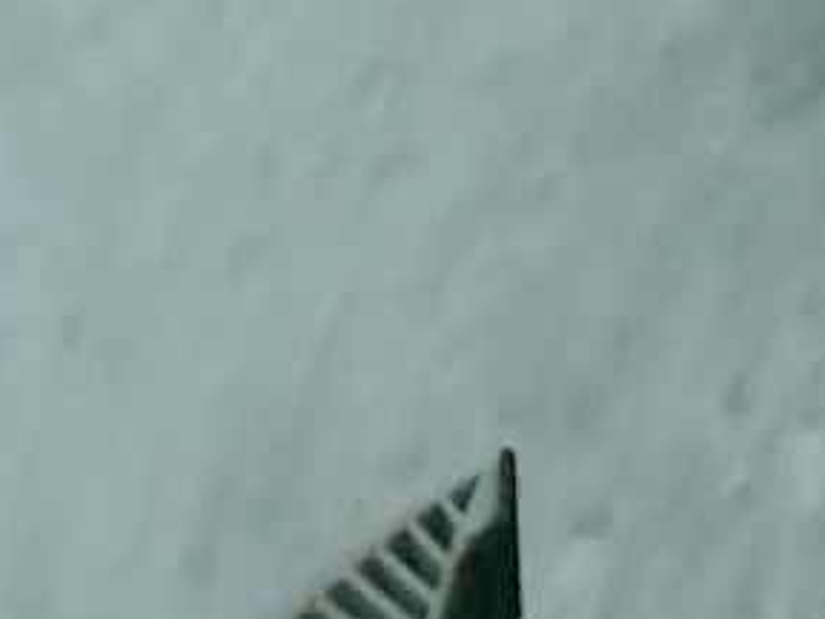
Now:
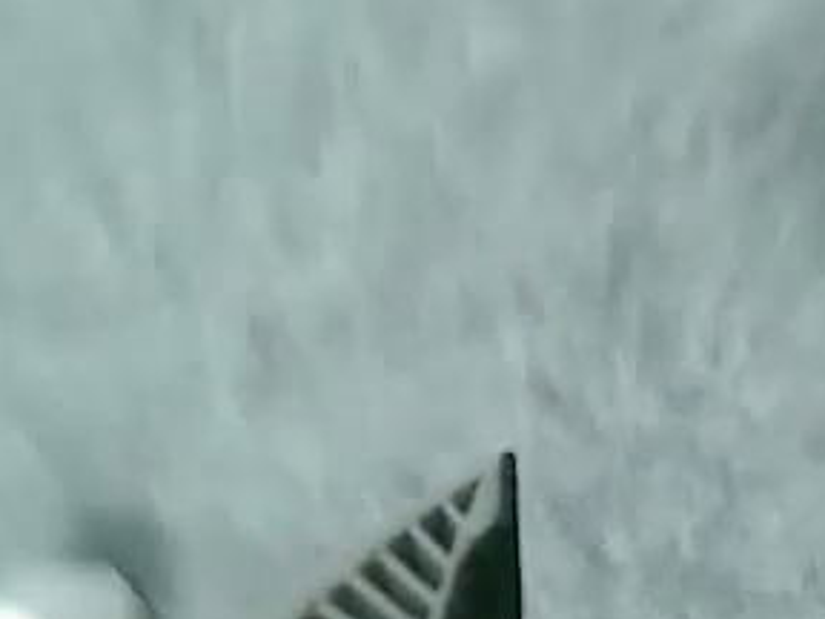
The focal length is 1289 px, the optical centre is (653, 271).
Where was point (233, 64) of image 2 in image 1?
out of view
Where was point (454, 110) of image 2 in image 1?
out of view
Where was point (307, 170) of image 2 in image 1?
out of view
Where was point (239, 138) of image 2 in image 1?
out of view
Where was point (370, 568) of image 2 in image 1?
on the gripper
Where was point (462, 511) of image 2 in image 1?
on the gripper
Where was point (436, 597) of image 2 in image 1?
on the gripper
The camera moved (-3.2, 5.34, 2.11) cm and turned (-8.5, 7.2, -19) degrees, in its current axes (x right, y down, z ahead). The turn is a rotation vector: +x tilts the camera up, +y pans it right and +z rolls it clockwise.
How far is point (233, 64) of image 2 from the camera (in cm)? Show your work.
Same point in image 1: out of view, so can't triangulate
Depth ≈ 25.3 cm
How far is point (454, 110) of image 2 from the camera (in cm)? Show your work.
Same point in image 1: out of view, so can't triangulate
Depth ≈ 24.0 cm
